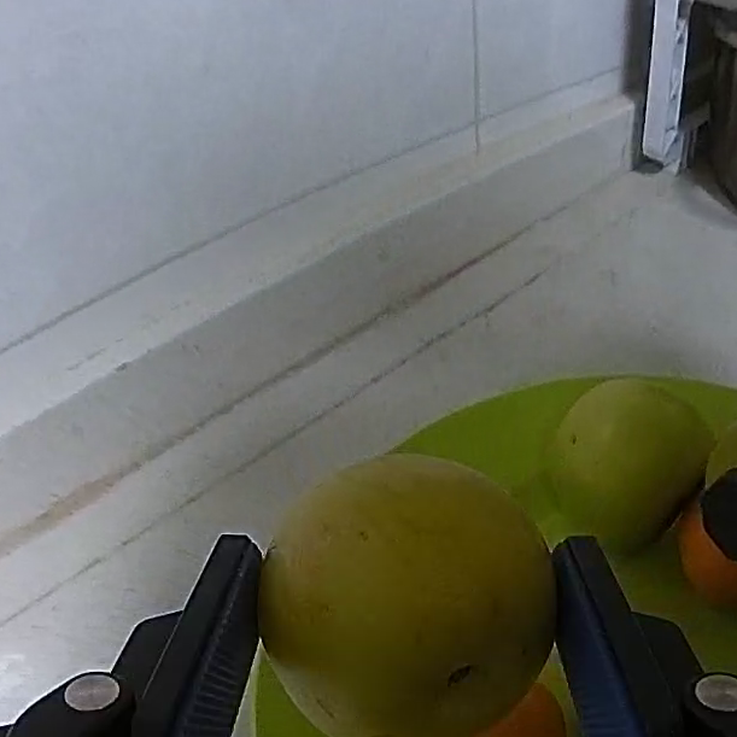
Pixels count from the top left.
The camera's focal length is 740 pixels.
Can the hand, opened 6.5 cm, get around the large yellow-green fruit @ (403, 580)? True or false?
True
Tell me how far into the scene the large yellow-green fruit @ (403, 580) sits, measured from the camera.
The large yellow-green fruit @ (403, 580) sits 9.9 cm from the camera.
